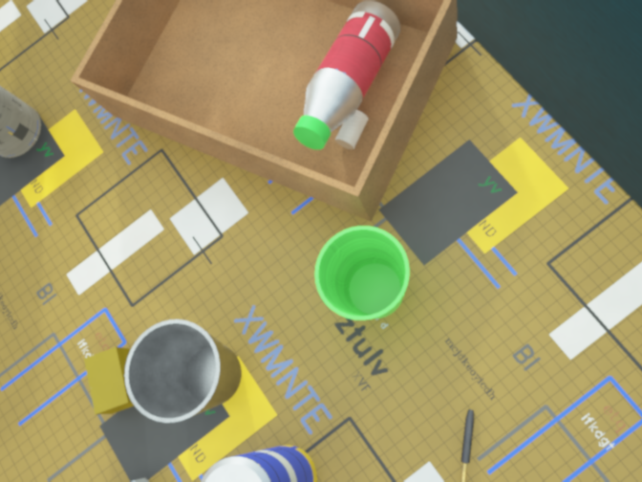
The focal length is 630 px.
**Question:** From the camera, how far is the plug near <467, 443>? (Unit: cm)
**Answer:** around 51.0 cm

**Question:** Check: the block near <108, 381> nearer than 30 cm to camera?
**Answer:** no

**Question:** How far into the scene is the cup near <180, 371>, counting from the camera? (Unit: cm)
**Answer:** around 57.4 cm

**Question:** which is deeper the bottle near <347, 72> or the spot at <539, 73>
**Answer:** the spot at <539, 73>

**Question:** How much distance separates the camera from the spot at <124, 336>? (Unit: cm)
**Answer:** around 60.8 cm

